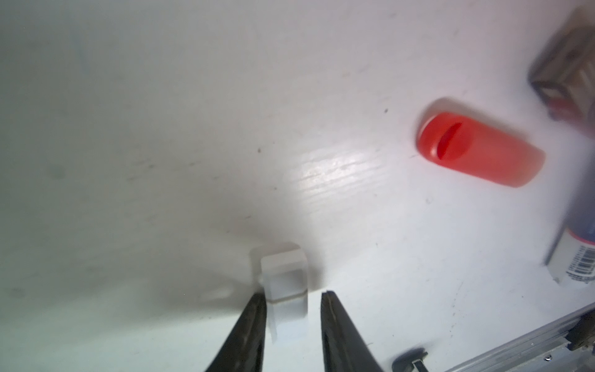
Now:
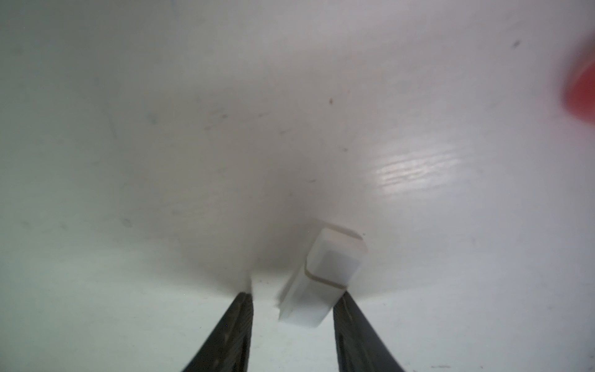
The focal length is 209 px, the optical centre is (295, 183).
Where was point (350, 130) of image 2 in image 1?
[277, 172]
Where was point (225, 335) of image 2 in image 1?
on the gripper
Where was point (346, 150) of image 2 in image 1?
[275, 188]
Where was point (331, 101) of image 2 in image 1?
[259, 151]
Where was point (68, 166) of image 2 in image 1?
out of view
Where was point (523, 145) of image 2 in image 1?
[398, 174]
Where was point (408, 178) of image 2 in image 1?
[327, 204]
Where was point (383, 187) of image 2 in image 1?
[309, 213]
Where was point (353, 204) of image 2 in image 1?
[286, 230]
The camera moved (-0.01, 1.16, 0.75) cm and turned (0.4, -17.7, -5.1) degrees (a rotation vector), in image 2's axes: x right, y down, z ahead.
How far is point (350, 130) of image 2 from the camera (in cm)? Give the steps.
Same point in image 1: (277, 172)
Lens distortion: small
Without the rotation = (277, 172) rotated by (-0.4, 17.7, 5.1) degrees = (343, 175)
Parallax in y = 175 − 130 = 45 px
Pixels from centre = 175 − 183 = -8 px
Depth = (focal length × move down − pixels from centre × move ahead) / parallax = (209 × 1.16 − (-8) × 0.75) / 45 = (242.44 − (-6)) / 45 = 248.44 / 45 = 5.5 cm
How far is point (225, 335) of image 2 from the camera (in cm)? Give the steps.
Same point in image 1: it moves with the camera, so can't triangulate
Depth ≈ 6.8 cm
